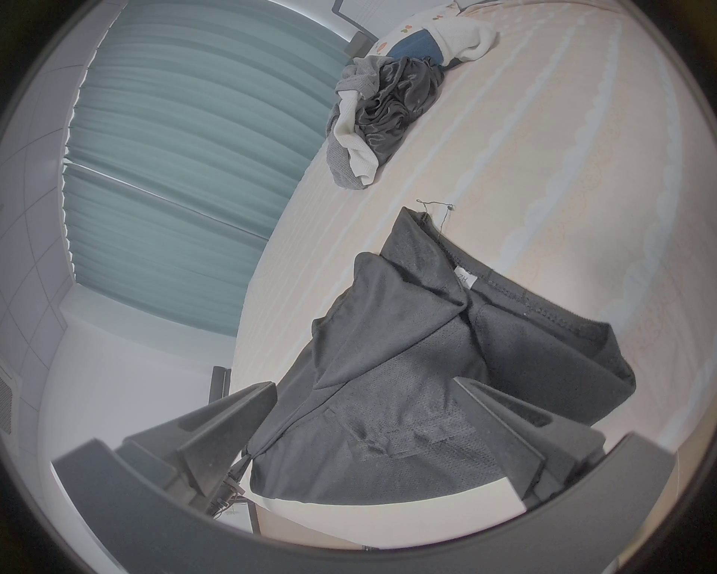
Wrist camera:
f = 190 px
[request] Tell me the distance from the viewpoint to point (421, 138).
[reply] Close to 22.3 cm.
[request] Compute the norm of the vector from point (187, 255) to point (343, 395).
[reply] roughly 213.7 cm
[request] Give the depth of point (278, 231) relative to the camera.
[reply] 104.4 cm, roughly.
